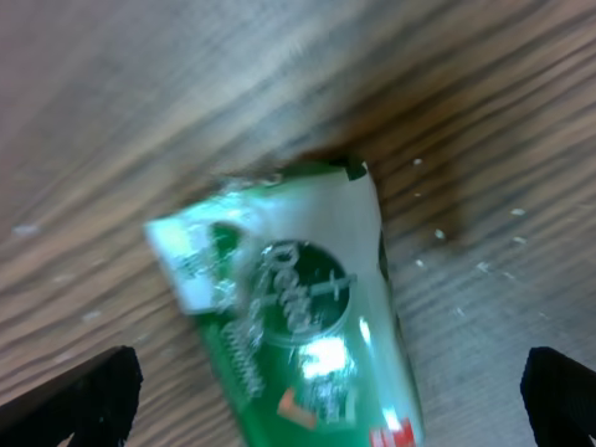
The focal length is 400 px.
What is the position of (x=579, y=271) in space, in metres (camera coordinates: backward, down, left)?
(-0.119, 0.015, -0.087)

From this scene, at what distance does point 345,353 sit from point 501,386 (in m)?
0.07

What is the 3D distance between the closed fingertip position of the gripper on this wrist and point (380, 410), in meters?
0.03

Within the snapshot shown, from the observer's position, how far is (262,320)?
0.336 ft

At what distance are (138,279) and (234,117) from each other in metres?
0.06

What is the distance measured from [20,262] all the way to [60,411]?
0.274ft

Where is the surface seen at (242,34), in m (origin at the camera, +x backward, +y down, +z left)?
(-0.107, -0.050, 0.014)

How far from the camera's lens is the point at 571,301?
0.401 feet

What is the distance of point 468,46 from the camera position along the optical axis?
0.10 metres

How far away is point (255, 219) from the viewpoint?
9.5 cm

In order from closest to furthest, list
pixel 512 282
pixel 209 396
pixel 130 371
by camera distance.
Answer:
pixel 130 371 < pixel 512 282 < pixel 209 396

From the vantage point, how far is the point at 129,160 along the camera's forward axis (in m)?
0.12

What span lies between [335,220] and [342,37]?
0.05 meters

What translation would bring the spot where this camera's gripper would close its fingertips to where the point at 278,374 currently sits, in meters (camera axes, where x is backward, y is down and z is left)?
(-0.013, 0.006, 0.011)

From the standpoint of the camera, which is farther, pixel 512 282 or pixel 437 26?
pixel 512 282

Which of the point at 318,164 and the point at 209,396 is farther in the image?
the point at 209,396

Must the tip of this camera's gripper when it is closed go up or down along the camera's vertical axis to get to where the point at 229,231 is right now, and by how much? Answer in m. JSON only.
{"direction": "up", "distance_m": 0.033}

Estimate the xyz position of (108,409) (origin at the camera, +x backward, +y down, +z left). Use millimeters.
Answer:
(-87, 39, 40)

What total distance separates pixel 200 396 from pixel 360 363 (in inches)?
2.87

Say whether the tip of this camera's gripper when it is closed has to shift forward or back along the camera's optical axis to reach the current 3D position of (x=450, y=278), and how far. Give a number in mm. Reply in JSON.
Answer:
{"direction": "forward", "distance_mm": 29}

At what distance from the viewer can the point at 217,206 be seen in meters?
0.10

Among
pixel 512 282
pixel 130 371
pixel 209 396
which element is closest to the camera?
pixel 130 371

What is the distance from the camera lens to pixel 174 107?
0.377ft

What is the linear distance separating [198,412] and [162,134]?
0.10 m

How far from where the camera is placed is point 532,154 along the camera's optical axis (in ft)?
0.36

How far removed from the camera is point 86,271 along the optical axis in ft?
0.45
